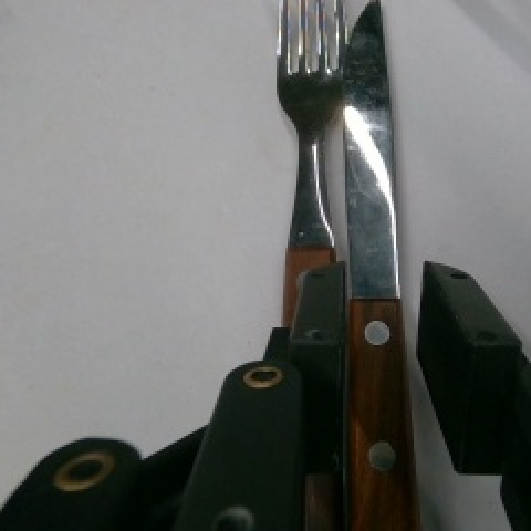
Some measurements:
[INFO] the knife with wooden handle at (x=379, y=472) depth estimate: 4.0 inches
